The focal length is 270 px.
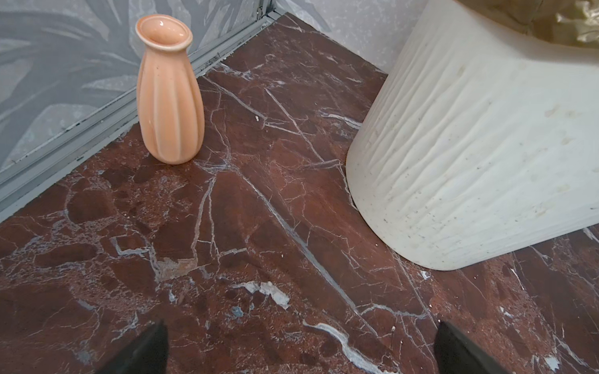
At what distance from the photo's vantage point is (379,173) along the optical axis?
0.29 meters

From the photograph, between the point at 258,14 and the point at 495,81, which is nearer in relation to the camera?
the point at 495,81

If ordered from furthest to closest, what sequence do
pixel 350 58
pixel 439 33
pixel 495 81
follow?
pixel 350 58
pixel 439 33
pixel 495 81

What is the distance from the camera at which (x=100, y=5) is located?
0.29 m

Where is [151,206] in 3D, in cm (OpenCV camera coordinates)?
(-14.4, 1.8, 26.0)

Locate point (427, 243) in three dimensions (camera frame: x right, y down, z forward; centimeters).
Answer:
(13.4, 5.5, 28.2)

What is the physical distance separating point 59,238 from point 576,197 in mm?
394

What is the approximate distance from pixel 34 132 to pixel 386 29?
1.845ft

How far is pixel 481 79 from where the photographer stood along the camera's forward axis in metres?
0.18

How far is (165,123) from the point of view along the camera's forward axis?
23.7cm

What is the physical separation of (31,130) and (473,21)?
423 mm

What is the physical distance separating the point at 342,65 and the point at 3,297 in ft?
1.69

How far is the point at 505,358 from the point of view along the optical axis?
29.5cm

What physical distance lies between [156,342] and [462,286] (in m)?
0.35

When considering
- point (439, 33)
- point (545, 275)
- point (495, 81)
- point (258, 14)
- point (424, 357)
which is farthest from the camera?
point (258, 14)

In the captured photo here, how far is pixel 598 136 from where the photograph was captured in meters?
0.15

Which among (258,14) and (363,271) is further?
(258,14)

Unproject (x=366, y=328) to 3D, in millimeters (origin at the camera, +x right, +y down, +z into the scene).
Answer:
(66, 130, 265)

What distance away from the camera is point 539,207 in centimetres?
19.9

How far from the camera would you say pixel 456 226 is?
0.25 m

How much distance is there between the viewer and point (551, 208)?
0.20 metres

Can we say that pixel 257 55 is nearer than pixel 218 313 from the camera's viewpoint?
No
